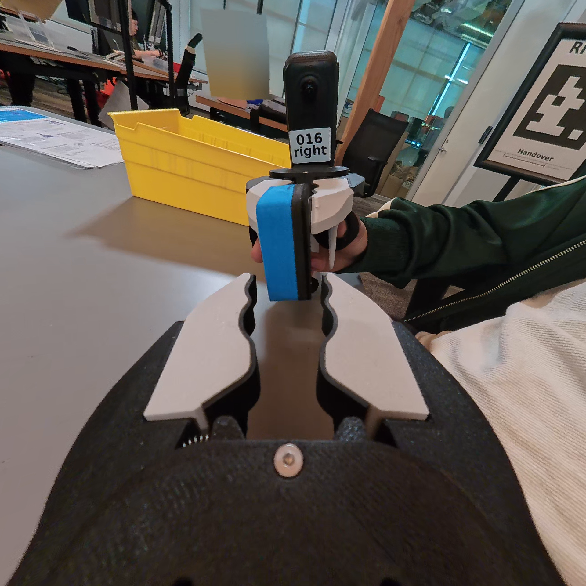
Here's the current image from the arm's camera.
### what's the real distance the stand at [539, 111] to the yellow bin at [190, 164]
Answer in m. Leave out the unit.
0.889

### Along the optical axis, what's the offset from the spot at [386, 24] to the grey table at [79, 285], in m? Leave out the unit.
-1.797

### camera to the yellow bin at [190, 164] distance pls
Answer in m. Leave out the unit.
0.332

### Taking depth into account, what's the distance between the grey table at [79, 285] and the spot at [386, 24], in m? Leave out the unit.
2.992

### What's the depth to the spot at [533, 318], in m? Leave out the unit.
0.245

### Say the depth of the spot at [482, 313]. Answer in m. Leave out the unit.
0.335

